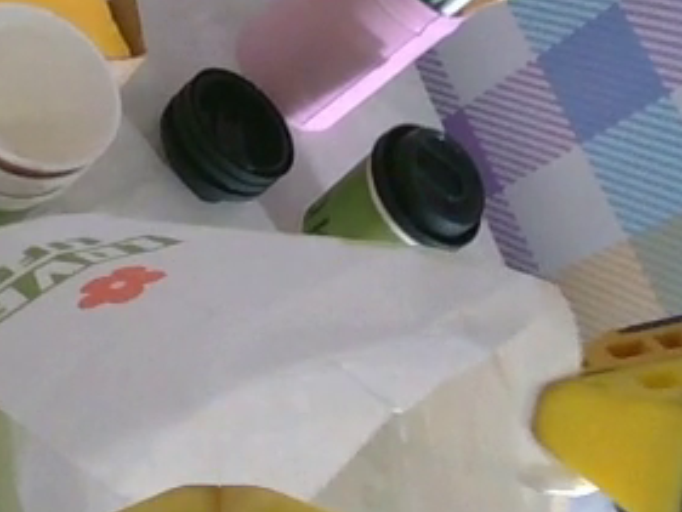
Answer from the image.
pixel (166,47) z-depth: 68.2 cm
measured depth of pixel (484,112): 91.0 cm
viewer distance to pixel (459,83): 92.5 cm
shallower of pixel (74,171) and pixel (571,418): pixel (571,418)
